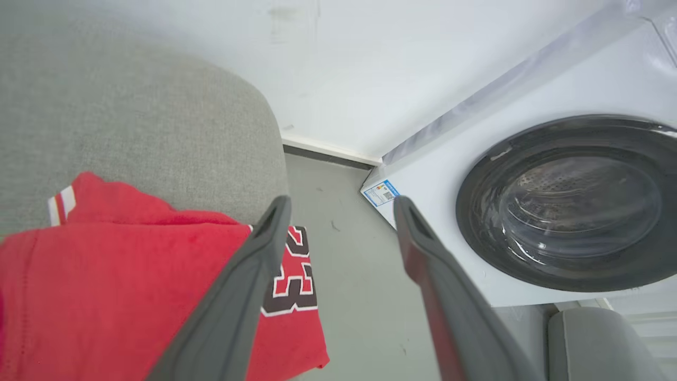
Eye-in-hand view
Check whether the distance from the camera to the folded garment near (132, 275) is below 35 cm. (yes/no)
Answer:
yes
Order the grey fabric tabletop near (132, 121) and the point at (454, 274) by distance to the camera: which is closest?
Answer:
The point at (454, 274), by the look of it.
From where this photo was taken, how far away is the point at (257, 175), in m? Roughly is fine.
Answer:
Maybe 0.27 m.
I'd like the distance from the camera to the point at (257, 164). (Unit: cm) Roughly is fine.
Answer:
Around 28 cm.
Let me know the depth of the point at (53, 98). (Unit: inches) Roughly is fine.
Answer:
It's 7 in away.
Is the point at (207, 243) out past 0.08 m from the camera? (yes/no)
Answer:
yes
